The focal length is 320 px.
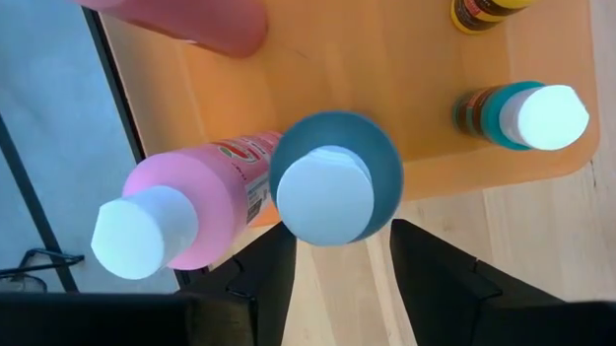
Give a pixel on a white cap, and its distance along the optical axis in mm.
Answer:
(333,191), 86 mm

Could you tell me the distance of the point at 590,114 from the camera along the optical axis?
214 millimetres

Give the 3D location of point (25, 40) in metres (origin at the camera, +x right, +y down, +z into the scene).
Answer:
(-1.068, -0.499, 1.219)

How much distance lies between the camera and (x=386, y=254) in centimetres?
26.0

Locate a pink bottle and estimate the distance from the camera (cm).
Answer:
(182, 218), 11.2 cm

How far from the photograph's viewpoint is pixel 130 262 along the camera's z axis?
0.102 metres

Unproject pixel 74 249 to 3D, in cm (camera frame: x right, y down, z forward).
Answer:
(-100.4, 33.1, 137.1)

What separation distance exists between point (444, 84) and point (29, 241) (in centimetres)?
180.8

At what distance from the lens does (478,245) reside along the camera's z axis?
24.5cm

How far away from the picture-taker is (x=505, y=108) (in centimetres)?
14.8

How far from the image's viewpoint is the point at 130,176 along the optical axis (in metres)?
0.129

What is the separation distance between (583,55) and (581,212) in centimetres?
11.0

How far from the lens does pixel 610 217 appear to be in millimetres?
224

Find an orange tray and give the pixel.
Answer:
(409, 144)

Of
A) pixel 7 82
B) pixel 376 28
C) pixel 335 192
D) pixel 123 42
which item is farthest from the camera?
pixel 7 82

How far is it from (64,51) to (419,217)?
145.9cm

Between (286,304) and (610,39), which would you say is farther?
(610,39)

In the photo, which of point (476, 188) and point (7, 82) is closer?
point (476, 188)

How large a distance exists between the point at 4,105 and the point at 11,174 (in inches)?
11.24

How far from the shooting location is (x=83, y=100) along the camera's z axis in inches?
48.16
